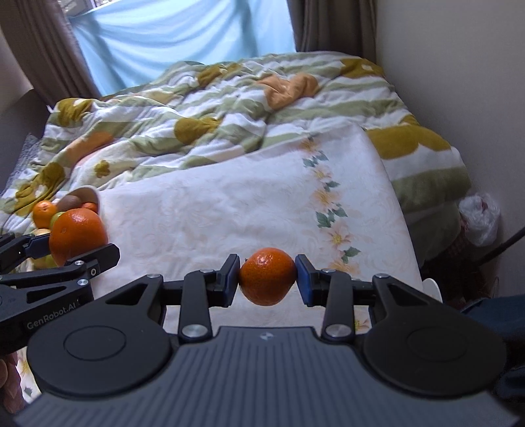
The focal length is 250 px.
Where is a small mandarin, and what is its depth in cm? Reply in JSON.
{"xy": [267, 276], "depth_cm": 11.9}
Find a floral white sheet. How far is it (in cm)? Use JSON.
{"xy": [230, 210], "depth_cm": 31.0}
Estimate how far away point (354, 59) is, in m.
0.902
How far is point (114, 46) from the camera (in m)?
1.078
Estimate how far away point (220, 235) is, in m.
0.289
